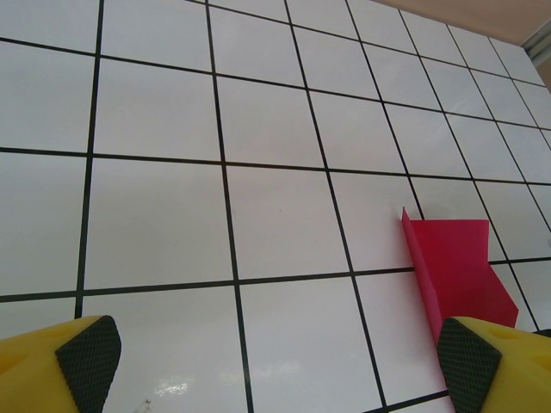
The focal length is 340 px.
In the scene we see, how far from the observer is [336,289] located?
0.271 metres

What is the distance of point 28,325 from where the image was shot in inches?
7.53

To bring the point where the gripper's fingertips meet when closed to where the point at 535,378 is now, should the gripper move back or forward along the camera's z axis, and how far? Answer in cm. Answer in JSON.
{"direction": "back", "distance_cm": 3.2}

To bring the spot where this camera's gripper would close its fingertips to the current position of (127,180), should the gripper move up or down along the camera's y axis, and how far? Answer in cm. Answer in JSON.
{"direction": "up", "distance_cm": 5.5}

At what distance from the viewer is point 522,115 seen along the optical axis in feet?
1.682

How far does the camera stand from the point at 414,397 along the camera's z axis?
256 mm

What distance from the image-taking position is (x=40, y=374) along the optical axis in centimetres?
6.5

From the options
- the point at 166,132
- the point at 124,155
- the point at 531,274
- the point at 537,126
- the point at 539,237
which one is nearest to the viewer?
the point at 124,155

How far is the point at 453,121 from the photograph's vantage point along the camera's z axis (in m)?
0.436

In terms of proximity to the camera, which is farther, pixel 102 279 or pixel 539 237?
pixel 539 237

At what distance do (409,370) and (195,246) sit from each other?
0.628ft

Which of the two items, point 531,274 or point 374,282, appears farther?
point 531,274

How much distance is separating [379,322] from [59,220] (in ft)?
0.804

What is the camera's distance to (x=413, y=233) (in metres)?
0.312

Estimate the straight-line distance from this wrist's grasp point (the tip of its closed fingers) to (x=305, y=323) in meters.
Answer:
0.166

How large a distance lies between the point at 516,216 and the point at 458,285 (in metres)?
0.158

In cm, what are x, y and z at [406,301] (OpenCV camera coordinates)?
(11.4, 8.0, 29.1)

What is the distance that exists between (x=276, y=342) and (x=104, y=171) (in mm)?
173

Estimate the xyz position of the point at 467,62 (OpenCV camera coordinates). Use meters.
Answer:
(0.299, -0.227, 0.522)

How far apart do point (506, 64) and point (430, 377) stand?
0.558m

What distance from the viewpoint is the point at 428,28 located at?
0.524 m

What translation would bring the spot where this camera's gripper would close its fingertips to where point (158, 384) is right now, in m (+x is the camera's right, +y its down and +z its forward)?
(-0.070, 0.071, 0.108)

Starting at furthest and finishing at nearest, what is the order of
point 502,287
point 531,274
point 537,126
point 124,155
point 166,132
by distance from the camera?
point 537,126, point 531,274, point 502,287, point 166,132, point 124,155

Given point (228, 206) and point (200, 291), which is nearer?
point (200, 291)

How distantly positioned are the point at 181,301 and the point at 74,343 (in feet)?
0.507

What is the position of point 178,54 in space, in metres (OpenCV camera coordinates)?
(-0.090, -0.145, 0.319)

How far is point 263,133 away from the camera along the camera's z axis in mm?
313
